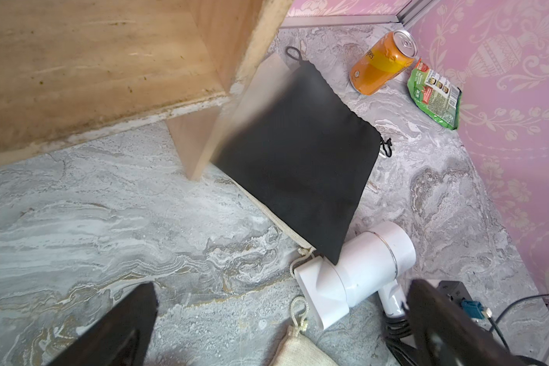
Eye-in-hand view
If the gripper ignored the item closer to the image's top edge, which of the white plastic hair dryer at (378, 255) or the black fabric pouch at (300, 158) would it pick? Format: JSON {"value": "the white plastic hair dryer"}
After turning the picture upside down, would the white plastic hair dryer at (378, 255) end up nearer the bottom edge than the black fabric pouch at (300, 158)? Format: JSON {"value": "no"}
